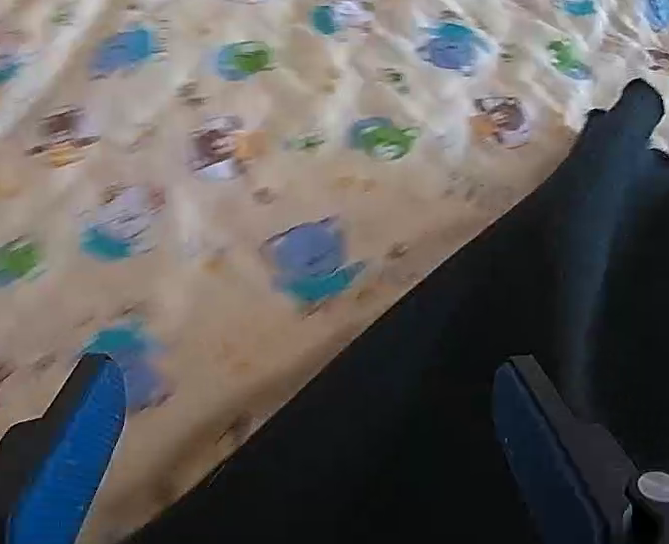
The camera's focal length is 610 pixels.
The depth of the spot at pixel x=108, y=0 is 0.270 m.
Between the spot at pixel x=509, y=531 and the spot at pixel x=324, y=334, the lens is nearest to the spot at pixel x=509, y=531.
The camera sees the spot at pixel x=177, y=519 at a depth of 0.148 m.
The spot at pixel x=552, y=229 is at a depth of 0.189 m.
